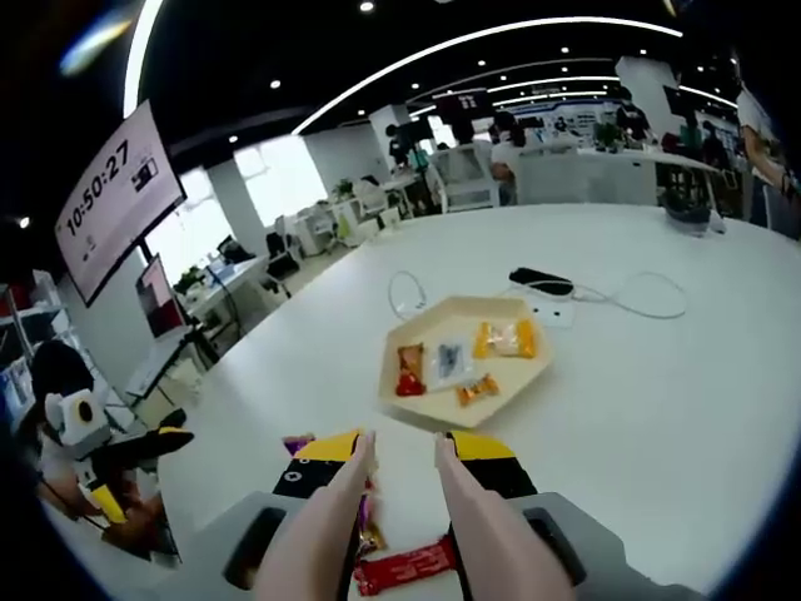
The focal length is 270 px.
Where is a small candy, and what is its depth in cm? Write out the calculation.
Position in the image: (484, 387)
Opposite edges: (458, 397), (496, 382)
Span in the image = √((496 − 458)² + (397 − 382)²) = 41 px
Physical span ≈ 4.3 cm
Distance = focal length × physical span / span in the image = 270 × 4.3 / 41 = 28.3 cm
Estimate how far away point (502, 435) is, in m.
0.224
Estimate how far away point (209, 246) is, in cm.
356.0
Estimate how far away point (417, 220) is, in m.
1.041
